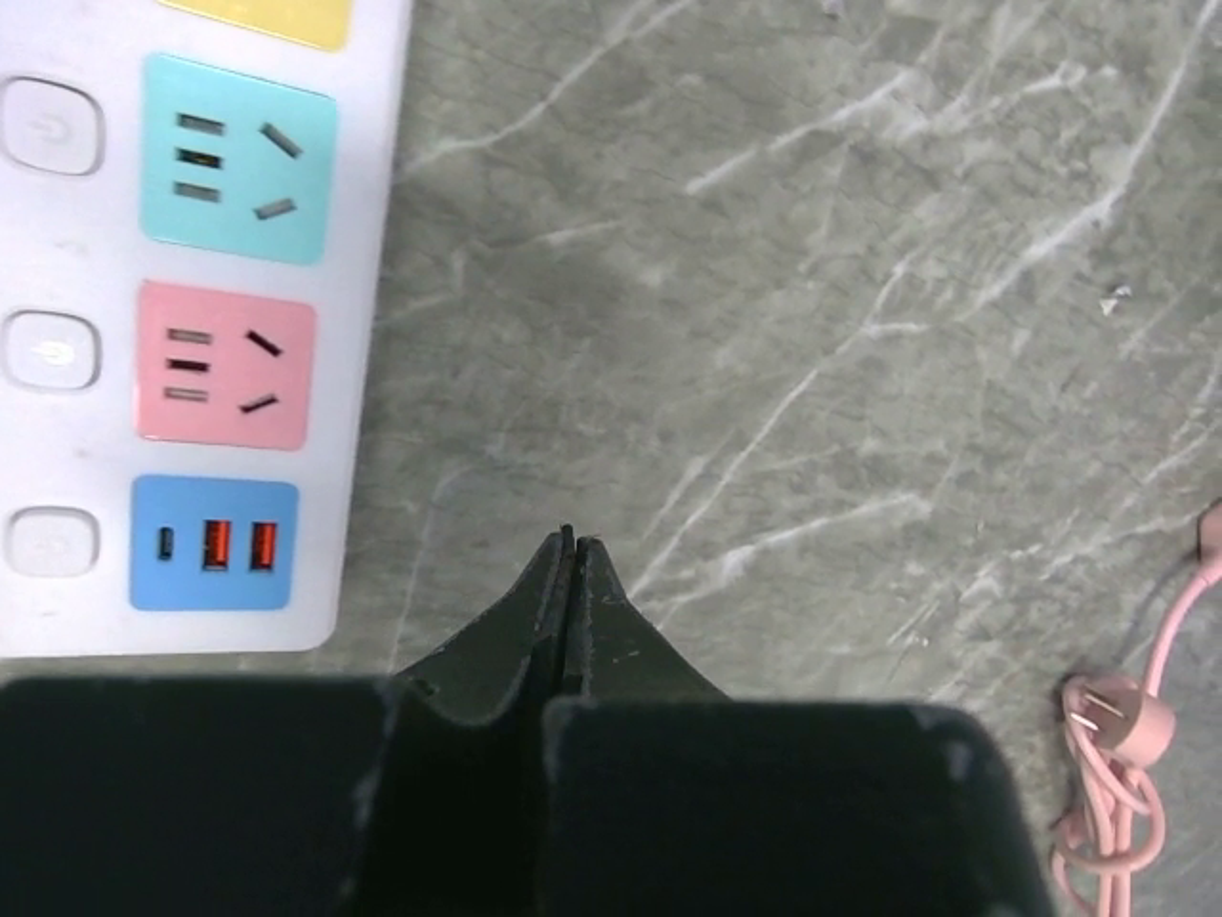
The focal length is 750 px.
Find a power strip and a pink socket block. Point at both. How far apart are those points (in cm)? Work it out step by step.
Power strip: at (197, 148), depth ≈ 14.3 cm
Pink socket block: at (222, 358), depth ≈ 15.8 cm
Offset in the image plane ≈ 3.9 cm
Depth offset = 15.8 - 14.3 = 1.5 cm
Distance = √(offset in the image plane² + depth offset²) = √(3.9² + 1.5²) = 4.2 cm
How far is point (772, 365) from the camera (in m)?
0.249
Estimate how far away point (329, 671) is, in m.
0.229
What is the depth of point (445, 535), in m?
0.227
